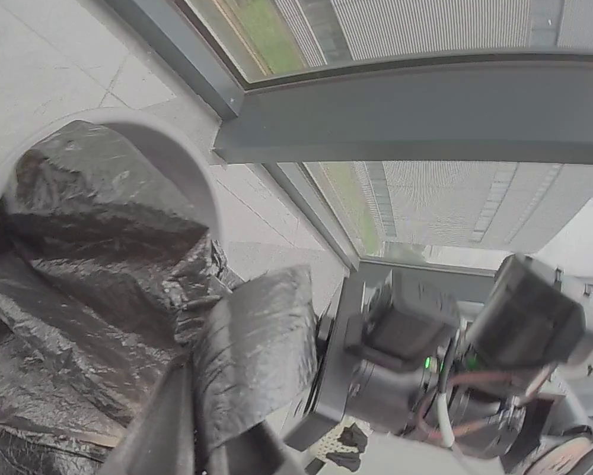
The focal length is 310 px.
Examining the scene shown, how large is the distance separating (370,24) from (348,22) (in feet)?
0.120

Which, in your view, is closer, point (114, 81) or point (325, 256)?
point (114, 81)

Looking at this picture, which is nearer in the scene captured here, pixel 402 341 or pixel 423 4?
pixel 402 341

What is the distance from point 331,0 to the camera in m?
0.415

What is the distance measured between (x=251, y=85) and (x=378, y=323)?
0.612 metres

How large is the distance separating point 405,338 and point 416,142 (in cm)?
39.9

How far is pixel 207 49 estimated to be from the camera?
0.499 metres

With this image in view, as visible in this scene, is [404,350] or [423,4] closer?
[404,350]

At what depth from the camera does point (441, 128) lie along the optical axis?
458 mm

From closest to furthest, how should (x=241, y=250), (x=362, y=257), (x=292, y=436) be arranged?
(x=292, y=436), (x=241, y=250), (x=362, y=257)

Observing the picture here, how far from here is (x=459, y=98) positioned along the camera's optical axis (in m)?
0.459

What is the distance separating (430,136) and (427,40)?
0.174 metres

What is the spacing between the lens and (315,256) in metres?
1.321

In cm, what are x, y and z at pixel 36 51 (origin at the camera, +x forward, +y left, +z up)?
(25.0, 31.6, 23.8)

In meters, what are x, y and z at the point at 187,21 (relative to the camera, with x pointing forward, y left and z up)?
(0.440, 0.171, 0.385)

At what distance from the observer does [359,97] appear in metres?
0.526

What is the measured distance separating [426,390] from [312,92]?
539 mm

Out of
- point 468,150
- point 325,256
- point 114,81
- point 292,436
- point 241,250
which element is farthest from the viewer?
point 325,256

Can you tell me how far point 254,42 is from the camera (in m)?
0.518

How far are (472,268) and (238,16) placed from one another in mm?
1717

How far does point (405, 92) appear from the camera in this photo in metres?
0.496

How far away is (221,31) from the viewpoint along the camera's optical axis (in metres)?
0.493

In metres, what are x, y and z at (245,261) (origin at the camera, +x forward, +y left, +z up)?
(0.798, 0.129, -0.063)
